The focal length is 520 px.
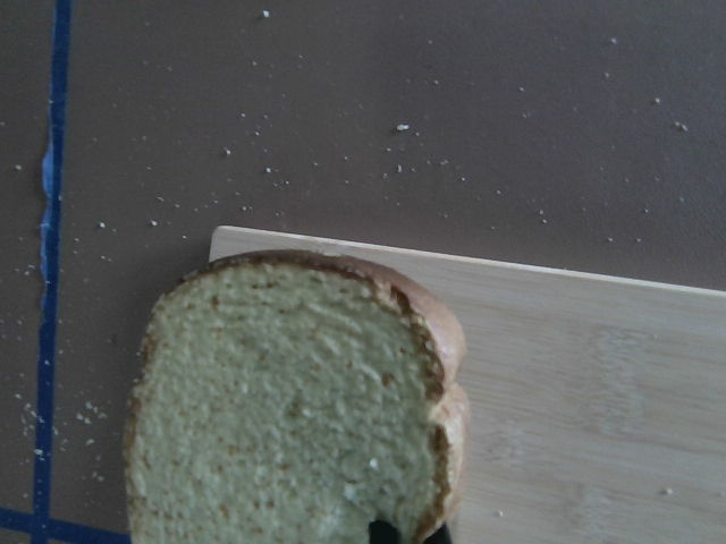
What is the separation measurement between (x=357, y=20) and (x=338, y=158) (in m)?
0.059

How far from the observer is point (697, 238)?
7.70 inches

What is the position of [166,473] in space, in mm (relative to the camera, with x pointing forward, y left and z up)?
(155, 58, -60)

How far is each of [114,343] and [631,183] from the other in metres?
0.241

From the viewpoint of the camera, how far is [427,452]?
0.128m

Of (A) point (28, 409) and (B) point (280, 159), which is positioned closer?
(B) point (280, 159)

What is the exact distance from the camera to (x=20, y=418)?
26.9 centimetres

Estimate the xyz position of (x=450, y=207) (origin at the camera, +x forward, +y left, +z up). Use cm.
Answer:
(21.7, -3.6, 2.6)

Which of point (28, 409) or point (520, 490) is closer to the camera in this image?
point (520, 490)

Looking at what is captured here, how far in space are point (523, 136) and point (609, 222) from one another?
0.156ft

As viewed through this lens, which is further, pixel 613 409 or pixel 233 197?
pixel 233 197

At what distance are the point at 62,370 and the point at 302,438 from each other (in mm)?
182

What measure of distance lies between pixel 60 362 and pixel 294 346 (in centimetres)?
18.2

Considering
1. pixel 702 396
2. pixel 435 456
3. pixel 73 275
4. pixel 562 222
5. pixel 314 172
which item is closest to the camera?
pixel 435 456

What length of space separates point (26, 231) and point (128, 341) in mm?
81

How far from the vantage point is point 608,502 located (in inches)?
7.38

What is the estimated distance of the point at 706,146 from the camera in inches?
7.67

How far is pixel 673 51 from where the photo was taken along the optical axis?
0.197m

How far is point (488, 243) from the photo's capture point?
0.699 ft

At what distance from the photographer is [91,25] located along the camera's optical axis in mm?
257

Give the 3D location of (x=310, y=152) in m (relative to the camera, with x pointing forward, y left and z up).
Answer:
(0.231, 0.024, 0.052)

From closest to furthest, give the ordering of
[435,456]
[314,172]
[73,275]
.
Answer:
[435,456], [314,172], [73,275]

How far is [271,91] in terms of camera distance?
0.235 m
